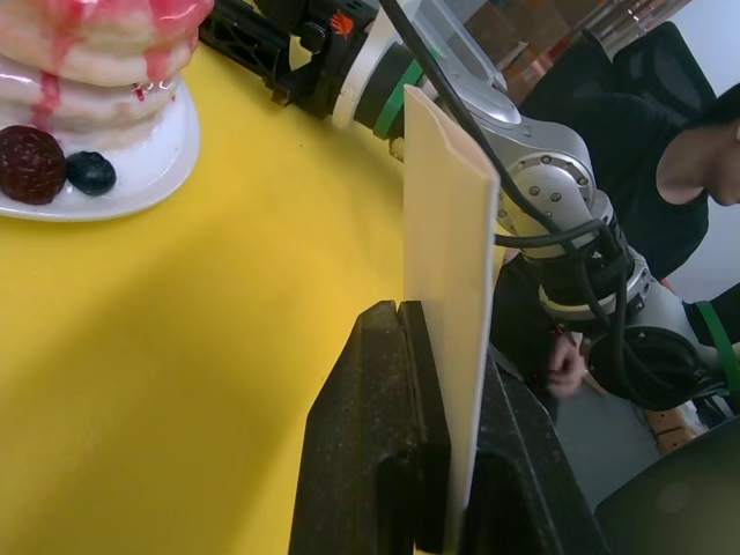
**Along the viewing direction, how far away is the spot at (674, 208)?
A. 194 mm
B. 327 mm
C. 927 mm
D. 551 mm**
C.

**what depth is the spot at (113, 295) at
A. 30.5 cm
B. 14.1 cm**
B.

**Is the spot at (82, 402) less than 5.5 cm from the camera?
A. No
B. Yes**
A.

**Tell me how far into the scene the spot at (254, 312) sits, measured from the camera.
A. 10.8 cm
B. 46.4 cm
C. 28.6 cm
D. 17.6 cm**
D.

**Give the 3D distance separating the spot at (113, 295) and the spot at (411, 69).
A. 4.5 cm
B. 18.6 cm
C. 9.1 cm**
B.

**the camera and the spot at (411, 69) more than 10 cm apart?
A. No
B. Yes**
B.

